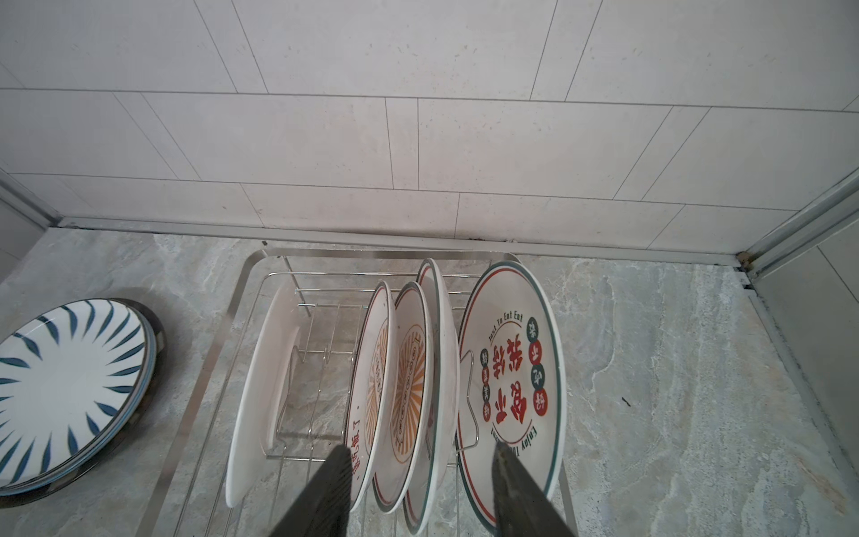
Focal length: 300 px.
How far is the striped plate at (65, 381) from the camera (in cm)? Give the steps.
Physical span ≈ 21.0 cm
Opposite edges: (82, 300), (82, 474)
Span in the image = 474 − 300 = 174 px
Depth = focal length × physical span ÷ span in the image = 300 × 21.0 ÷ 174 = 36.2 cm
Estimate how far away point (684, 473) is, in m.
0.321
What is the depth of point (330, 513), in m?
0.071
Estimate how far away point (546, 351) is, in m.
0.201
